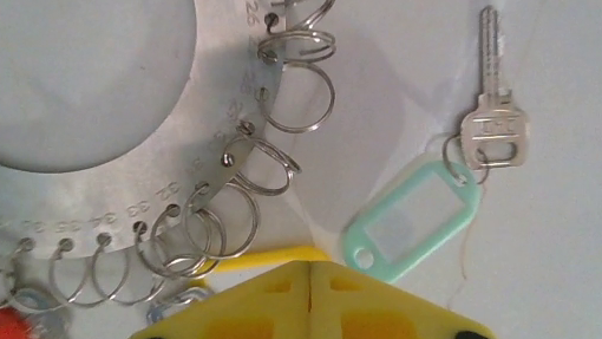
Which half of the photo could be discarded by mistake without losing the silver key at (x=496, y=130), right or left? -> Left
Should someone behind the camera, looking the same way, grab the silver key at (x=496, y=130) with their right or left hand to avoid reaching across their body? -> Right
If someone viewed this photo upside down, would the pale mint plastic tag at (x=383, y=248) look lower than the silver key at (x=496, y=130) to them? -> No
